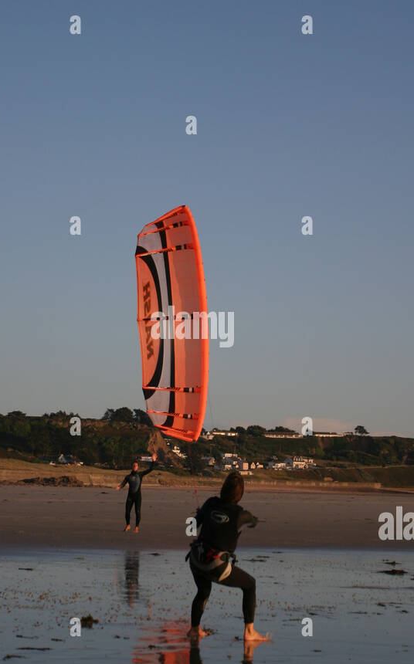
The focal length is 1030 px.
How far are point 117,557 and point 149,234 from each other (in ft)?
32.0

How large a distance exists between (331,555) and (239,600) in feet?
28.7

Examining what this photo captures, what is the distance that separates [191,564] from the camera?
12668 mm

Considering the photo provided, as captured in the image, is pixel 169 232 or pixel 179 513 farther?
pixel 179 513

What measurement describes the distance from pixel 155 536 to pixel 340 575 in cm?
907

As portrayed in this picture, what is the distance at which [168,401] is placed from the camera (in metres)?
14.4

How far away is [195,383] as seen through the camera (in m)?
13.6

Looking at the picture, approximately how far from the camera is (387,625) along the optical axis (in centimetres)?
1367

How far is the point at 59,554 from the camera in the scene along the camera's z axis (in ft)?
73.8

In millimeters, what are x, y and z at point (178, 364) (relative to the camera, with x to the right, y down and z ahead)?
(-396, 439, 14051)

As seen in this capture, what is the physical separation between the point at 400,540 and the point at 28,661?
23.4 m

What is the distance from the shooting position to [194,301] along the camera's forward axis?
541 inches

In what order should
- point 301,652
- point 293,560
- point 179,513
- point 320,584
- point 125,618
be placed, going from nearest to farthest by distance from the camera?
1. point 301,652
2. point 125,618
3. point 320,584
4. point 293,560
5. point 179,513

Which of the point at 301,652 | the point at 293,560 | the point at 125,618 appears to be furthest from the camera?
the point at 293,560

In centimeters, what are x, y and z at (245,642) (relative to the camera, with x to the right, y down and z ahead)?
(44, 356, 1173)

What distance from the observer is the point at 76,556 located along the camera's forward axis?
22.2m

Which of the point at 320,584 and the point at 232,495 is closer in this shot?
the point at 232,495

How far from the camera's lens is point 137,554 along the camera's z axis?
23.1 m

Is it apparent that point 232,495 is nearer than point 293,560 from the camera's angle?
Yes

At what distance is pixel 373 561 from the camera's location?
78.8 ft

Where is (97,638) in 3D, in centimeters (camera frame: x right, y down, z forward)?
(-128, 357, 1191)

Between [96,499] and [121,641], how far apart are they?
137 feet

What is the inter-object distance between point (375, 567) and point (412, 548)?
7225 mm
